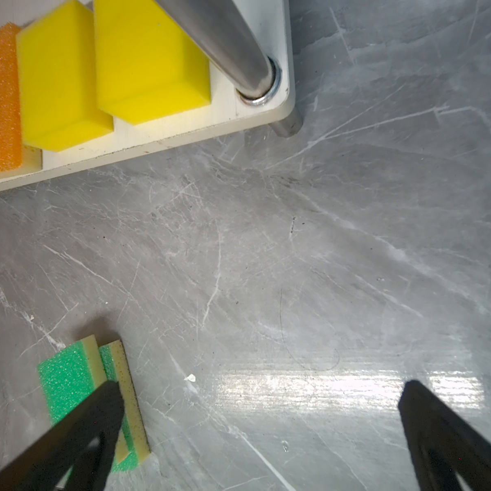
- end effector tip to the green sponge at (111, 352) distance: 26cm
